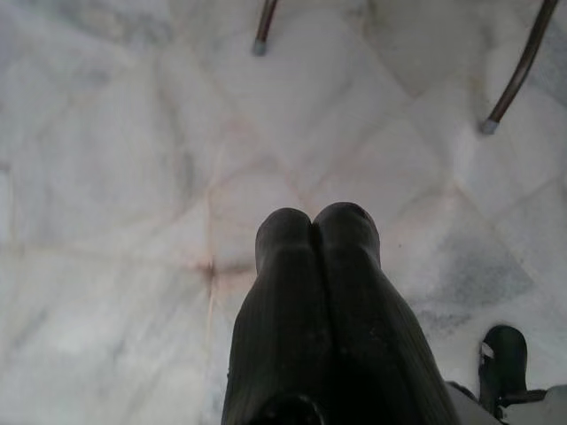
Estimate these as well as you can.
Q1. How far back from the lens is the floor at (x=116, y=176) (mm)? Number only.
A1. 656

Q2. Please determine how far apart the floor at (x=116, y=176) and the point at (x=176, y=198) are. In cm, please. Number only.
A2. 11.9

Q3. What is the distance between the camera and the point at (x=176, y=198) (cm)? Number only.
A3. 64.7

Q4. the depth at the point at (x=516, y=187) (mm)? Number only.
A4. 641

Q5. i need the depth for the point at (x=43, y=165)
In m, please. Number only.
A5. 0.667

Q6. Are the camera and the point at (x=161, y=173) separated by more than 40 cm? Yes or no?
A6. yes

